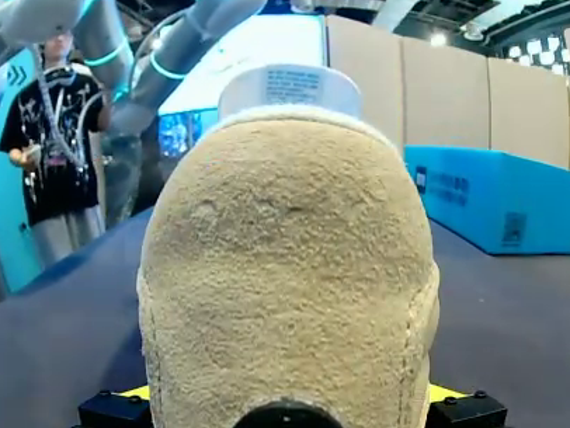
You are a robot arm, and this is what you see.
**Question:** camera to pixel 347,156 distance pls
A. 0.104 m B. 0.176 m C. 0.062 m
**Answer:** C

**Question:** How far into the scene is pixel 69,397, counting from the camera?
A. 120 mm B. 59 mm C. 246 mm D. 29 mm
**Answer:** A

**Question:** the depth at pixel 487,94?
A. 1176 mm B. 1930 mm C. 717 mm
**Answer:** B

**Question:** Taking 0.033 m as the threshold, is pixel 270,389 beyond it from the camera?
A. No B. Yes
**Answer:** B

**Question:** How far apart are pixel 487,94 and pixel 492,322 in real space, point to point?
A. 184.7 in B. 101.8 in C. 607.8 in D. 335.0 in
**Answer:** B

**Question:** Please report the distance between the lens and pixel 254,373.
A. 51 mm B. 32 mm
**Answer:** A

